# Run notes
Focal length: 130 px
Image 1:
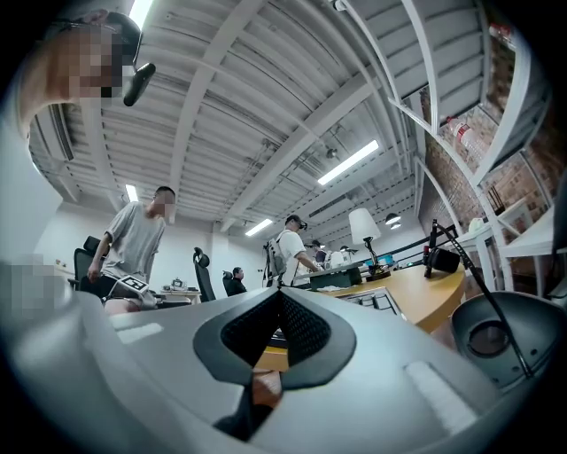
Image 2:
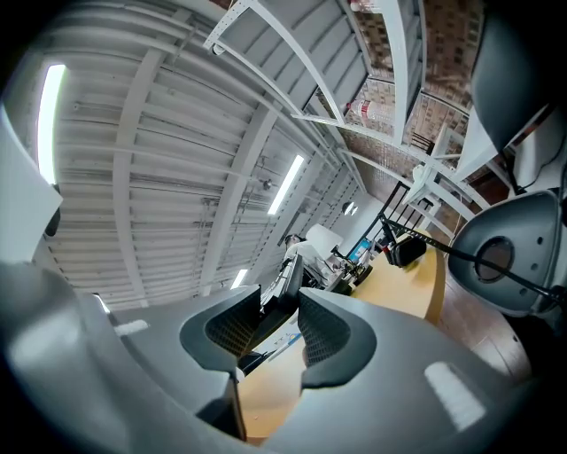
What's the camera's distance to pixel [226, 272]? Around 3.84 metres.
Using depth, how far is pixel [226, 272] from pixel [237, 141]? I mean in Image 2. Around 3.58 metres.
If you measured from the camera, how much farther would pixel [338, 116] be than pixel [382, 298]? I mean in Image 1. Around 1.32 metres.
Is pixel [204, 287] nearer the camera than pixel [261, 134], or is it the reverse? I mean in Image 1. Pixel [204, 287].
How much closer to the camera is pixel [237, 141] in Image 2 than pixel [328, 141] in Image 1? 0.33 metres.
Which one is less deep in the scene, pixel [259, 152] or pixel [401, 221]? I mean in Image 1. Pixel [259, 152].
